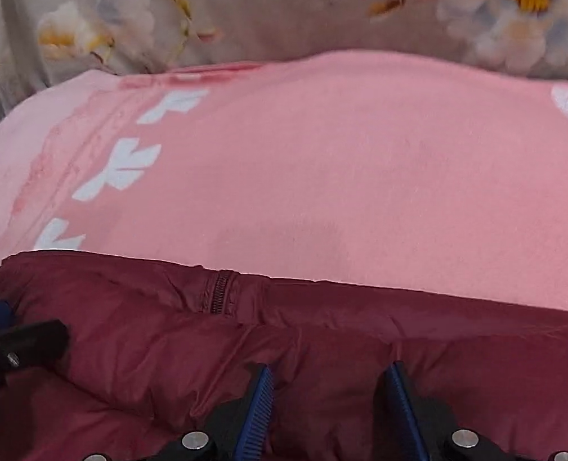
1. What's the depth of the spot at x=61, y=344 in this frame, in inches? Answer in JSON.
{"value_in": 5.4}
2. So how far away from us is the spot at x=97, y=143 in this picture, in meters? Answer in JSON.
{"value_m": 0.440}
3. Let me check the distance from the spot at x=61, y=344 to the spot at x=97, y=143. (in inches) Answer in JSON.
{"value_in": 15.2}
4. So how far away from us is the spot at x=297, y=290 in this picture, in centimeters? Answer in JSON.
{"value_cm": 15.7}
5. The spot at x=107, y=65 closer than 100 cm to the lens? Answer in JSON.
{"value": true}
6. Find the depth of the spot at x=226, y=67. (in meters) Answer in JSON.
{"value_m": 0.519}
